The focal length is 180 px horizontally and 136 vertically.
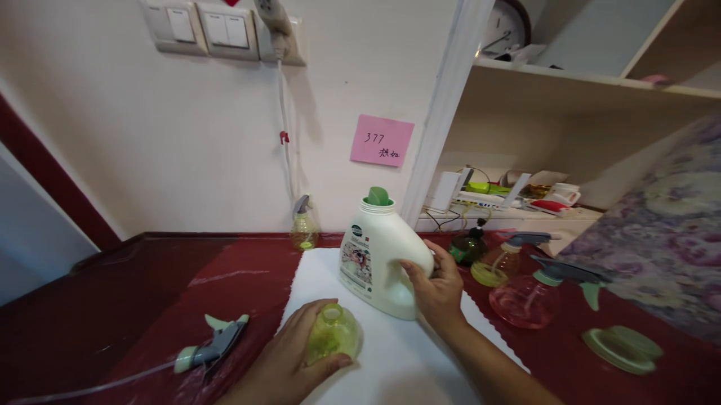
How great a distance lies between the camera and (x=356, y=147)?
44.2 cm

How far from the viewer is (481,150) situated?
0.973 meters

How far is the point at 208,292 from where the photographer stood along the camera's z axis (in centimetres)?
36.4

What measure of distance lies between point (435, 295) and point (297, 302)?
0.850 ft

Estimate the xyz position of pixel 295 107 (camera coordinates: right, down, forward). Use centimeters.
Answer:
(-12.9, -27.3, 38.8)

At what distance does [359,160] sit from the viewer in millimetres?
460

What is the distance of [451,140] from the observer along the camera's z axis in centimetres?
100.6

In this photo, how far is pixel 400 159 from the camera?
18.43 inches

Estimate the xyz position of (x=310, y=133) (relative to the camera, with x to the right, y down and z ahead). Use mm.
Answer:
(-105, -214, 420)

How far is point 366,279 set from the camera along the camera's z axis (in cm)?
32.0

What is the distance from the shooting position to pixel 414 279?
0.843ft

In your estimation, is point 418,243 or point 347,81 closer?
point 418,243

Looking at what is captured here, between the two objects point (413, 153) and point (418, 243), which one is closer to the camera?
point (418, 243)

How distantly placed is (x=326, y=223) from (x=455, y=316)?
40.4 centimetres

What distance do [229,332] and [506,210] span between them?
911 mm

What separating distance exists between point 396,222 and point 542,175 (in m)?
1.088

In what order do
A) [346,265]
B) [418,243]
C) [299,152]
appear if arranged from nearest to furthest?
[418,243] < [346,265] < [299,152]

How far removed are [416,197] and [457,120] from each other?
79.3 cm

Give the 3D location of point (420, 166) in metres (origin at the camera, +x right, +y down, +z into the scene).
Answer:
(0.181, -0.128, 0.485)

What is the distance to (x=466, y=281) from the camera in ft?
1.393

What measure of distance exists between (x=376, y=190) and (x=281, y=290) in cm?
33.7

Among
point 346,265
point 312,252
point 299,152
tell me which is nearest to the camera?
point 346,265
